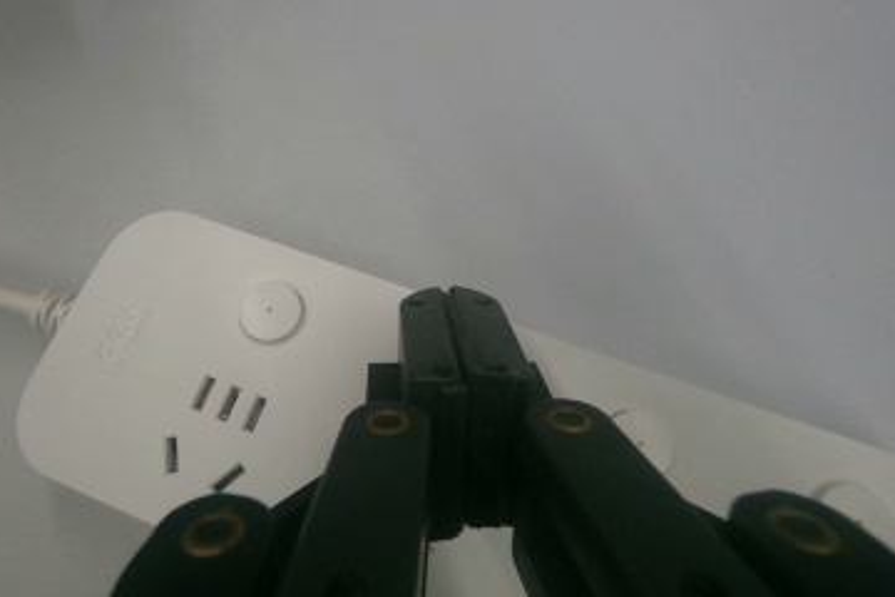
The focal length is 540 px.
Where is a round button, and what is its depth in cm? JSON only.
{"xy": [272, 304], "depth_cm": 12.6}
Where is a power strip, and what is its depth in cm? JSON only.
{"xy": [195, 389], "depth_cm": 12.2}
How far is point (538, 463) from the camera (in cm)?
6.6
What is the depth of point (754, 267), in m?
0.16
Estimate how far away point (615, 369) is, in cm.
11.9
